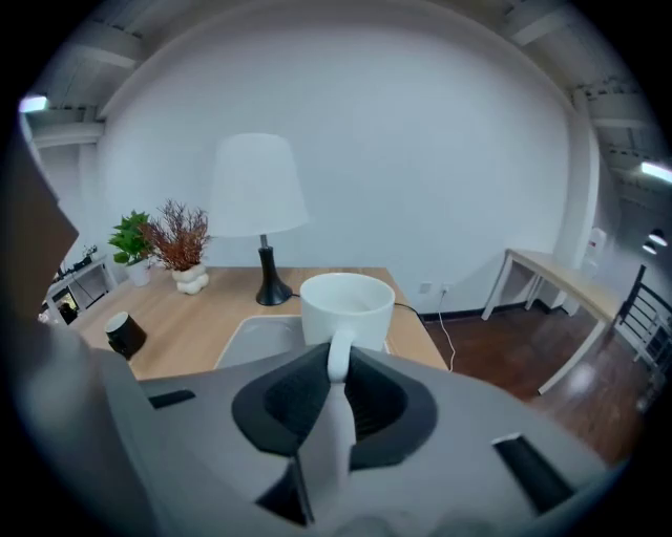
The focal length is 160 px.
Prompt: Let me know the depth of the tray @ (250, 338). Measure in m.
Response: Depth: 0.207 metres.

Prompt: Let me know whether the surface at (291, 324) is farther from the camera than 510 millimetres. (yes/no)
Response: no

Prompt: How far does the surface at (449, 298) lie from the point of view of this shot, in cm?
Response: Looks like 117.5 centimetres.

